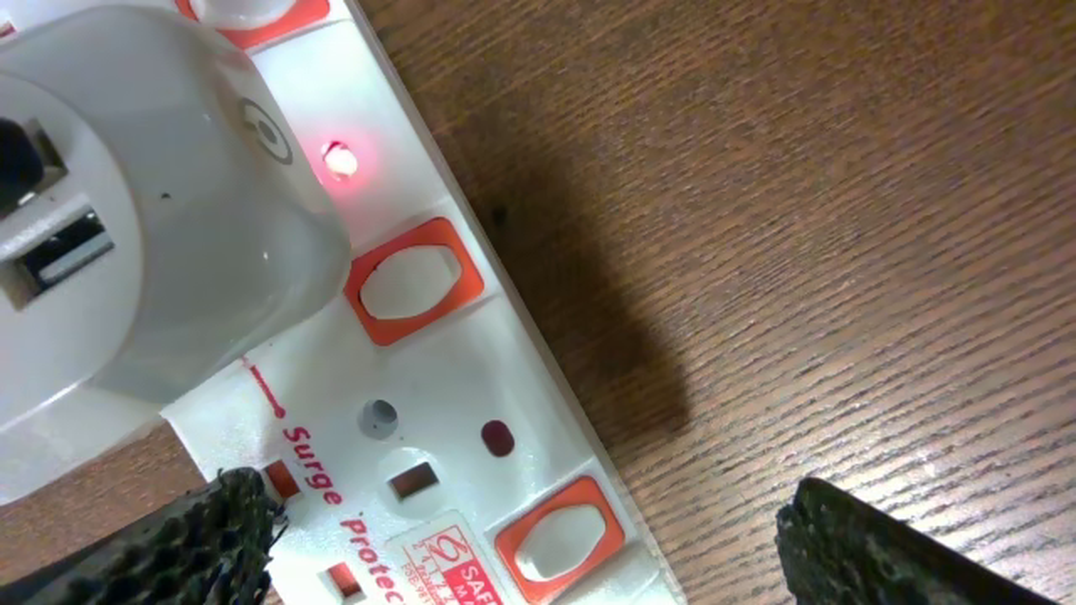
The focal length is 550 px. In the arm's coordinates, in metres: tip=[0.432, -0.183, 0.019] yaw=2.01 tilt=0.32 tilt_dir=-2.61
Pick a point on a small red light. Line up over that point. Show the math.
Small red light: at (342, 160)
Spot straight below the gripper: (532, 489)
Gap right in the picture ≈ -0.033 m
Gap up in the picture ≈ 0.059 m
Picture right, in the arm's axes = (cos(yaw), sin(yaw)) = (cos(2.01), sin(2.01)) = (-0.425, 0.905)
Picture up, in the arm's axes = (-sin(yaw), cos(yaw)) = (-0.905, -0.425)
Move = gap right · picture right + gap up · picture up = -0.033 · (-0.425, 0.905) + 0.059 · (-0.905, -0.425) = (-0.039, -0.055) m
Target = tip + move = (0.432, -0.183) + (-0.039, -0.055) = (0.393, -0.238) m
Distance to move = √((-0.039)² + (-0.055)²) = 0.067 m
Lined up before the move (within 0.02 m)? 0.067 ≥ 0.02, so no
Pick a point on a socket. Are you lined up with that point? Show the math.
Socket: at (441, 378)
Spot straight below the gripper: (532, 489)
Gap right in the picture ≈ -0.016 m
Gap up in the picture ≈ 0.020 m
Picture right, in the arm's axes = (cos(yaw), sin(yaw)) = (cos(2.01), sin(2.01)) = (-0.425, 0.905)
Picture up, in the arm's axes = (-sin(yaw), cos(yaw)) = (-0.905, -0.425)
Move = gap right · picture right + gap up · picture up = -0.016 · (-0.425, 0.905) + 0.020 · (-0.905, -0.425) = (-0.011, -0.023) m
Target = tip + move = (0.432, -0.183) + (-0.011, -0.023) = (0.421, -0.206) m
Distance to move = √((-0.011)² + (-0.023)²) = 0.025 m
Lined up (within 0.02 m)? 0.025 ≥ 0.02, so no
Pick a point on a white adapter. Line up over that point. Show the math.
White adapter: at (152, 219)
Spot straight below the gripper: (532, 489)
Gap right in the picture ≈ -0.045 m
Gap up in the picture ≈ 0.047 m
Picture right, in the arm's axes = (cos(yaw), sin(yaw)) = (cos(2.01), sin(2.01)) = (-0.425, 0.905)
Picture up, in the arm's axes = (-sin(yaw), cos(yaw)) = (-0.905, -0.425)
Move = gap right · picture right + gap up · picture up = -0.045 · (-0.425, 0.905) + 0.047 · (-0.905, -0.425) = (-0.023, -0.061) m
Target = tip + move = (0.432, -0.183) + (-0.023, -0.061) = (0.409, -0.244) m
Distance to move = √((-0.023)² + (-0.061)²) = 0.065 m
Lined up before the move (within 0.02 m)? 0.065 ≥ 0.02, so no
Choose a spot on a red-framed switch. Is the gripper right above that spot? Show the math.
Red-framed switch: at (412, 281)
Spot straight below the gripper: (532, 489)
Gap right in the picture ≈ -0.021 m
Gap up in the picture ≈ 0.038 m
Picture right, in the arm's axes = (cos(yaw), sin(yaw)) = (cos(2.01), sin(2.01)) = (-0.425, 0.905)
Picture up, in the arm's axes = (-sin(yaw), cos(yaw)) = (-0.905, -0.425)
Move = gap right · picture right + gap up · picture up = -0.021 · (-0.425, 0.905) + 0.038 · (-0.905, -0.425) = (-0.025, -0.035) m
Target = tip + move = (0.432, -0.183) + (-0.025, -0.035) = (0.407, -0.218) m
Distance to move = √((-0.025)² + (-0.035)²) = 0.043 m
Lined up (within 0.02 m)? 0.043 ≥ 0.02, so no
